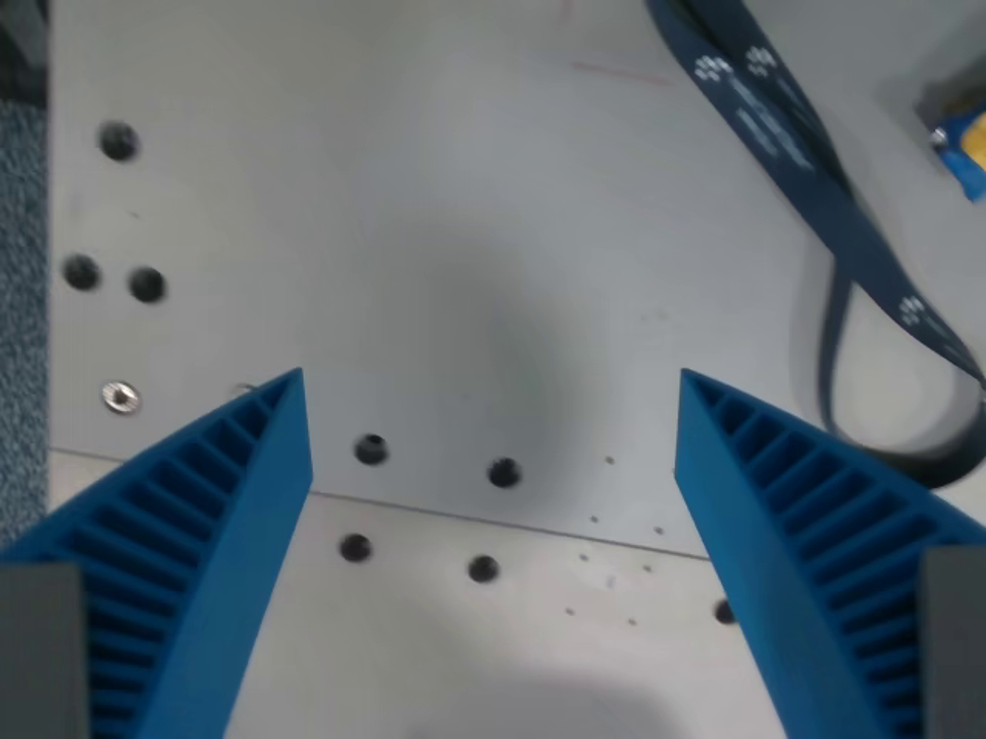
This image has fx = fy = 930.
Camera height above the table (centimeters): 42.8
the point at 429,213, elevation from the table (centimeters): 0.0
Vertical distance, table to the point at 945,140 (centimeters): 1.7
